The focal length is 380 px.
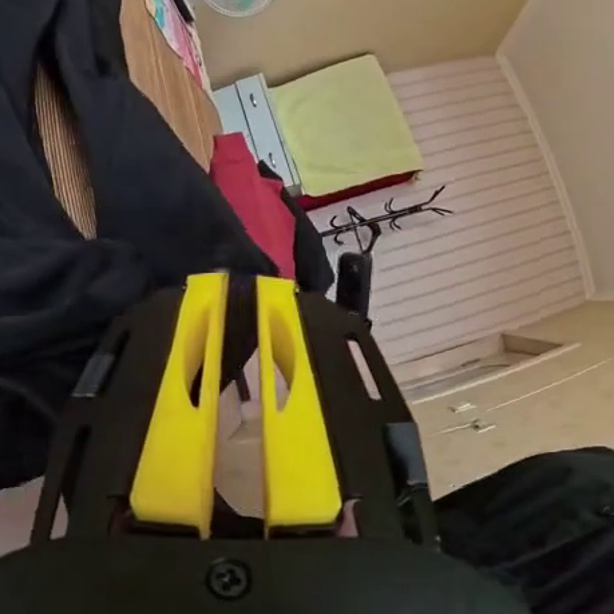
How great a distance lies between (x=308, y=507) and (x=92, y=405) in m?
0.050

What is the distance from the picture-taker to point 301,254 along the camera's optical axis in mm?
954

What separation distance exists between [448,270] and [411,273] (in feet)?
0.957

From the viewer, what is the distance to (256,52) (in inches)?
78.85

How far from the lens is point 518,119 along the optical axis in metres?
2.716

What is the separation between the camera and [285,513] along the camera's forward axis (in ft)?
0.208

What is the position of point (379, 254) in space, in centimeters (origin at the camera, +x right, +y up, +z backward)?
(51.3, 36.1, -264.0)

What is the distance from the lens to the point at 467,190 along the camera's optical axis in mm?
2693

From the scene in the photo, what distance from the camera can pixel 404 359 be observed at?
2.707 m

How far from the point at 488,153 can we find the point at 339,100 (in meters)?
1.299

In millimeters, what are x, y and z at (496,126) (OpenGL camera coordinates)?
(1598, 1426, -2707)

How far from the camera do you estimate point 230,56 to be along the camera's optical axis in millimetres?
1957

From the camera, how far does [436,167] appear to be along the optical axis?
105.58 inches

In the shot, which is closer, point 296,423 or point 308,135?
point 296,423

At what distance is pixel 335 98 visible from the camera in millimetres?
2320

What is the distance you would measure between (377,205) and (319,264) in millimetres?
1788

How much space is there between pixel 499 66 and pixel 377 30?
4.533ft

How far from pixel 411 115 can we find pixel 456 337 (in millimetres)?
1698

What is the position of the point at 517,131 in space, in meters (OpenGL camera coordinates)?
(1.793, 1.401, -2.718)

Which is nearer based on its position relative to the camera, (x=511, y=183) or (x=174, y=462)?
(x=174, y=462)

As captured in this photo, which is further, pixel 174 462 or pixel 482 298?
pixel 482 298
